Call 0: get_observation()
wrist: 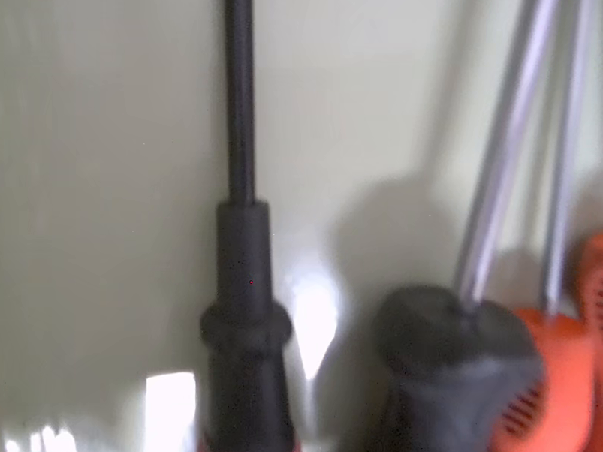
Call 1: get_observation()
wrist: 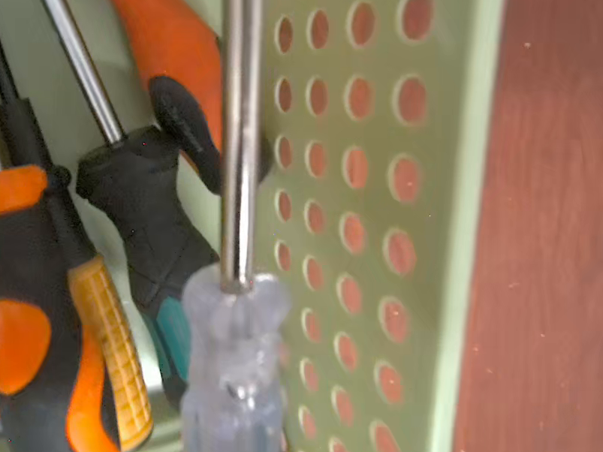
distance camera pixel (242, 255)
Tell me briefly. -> About 7.6 centimeters.
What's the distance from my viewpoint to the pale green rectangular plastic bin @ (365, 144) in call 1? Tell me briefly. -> Looks like 10.7 centimeters.
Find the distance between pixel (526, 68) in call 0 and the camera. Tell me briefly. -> Roughly 9.4 centimeters from the viewpoint.
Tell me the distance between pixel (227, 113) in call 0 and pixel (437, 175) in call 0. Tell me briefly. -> 4.1 centimeters
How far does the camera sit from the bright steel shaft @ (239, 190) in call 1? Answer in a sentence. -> Its depth is about 7.2 centimeters.
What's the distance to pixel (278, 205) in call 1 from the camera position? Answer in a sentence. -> Pixel (278, 205) in call 1 sits about 13.6 centimeters away.
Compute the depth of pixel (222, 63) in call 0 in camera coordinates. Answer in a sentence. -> I'd estimate 8.4 centimeters.
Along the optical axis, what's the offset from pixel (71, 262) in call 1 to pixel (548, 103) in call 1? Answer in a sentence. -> Pixel (548, 103) in call 1 sits 11.1 centimeters further back.
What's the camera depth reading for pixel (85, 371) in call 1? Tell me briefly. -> Around 11.3 centimeters.
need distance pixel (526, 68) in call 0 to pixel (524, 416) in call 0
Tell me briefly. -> Looks like 5.9 centimeters.
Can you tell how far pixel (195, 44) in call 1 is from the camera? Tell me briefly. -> Depth: 12.5 centimeters.
